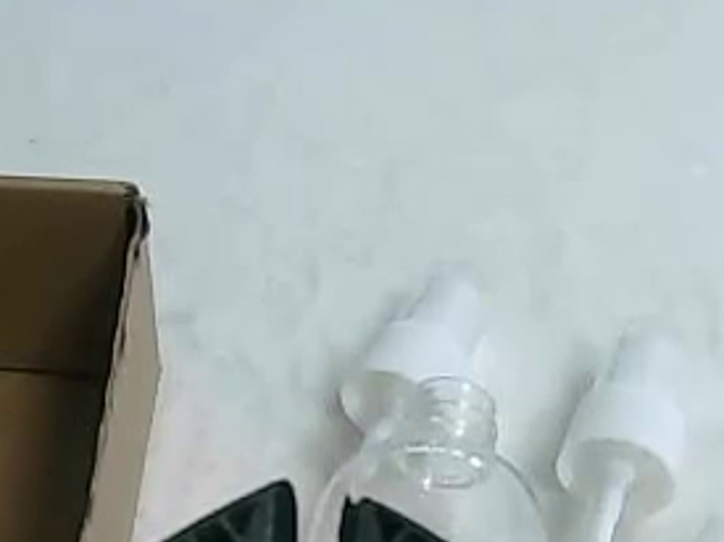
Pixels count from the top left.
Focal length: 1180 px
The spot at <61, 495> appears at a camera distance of 260 mm.
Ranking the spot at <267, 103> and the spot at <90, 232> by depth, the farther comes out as the spot at <267, 103>.
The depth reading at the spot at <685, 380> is 294 mm.
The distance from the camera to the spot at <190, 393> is 285 mm.
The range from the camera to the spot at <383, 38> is 399 mm.
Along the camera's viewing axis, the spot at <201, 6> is 408 mm out.
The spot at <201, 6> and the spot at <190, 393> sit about 172 mm from each other.
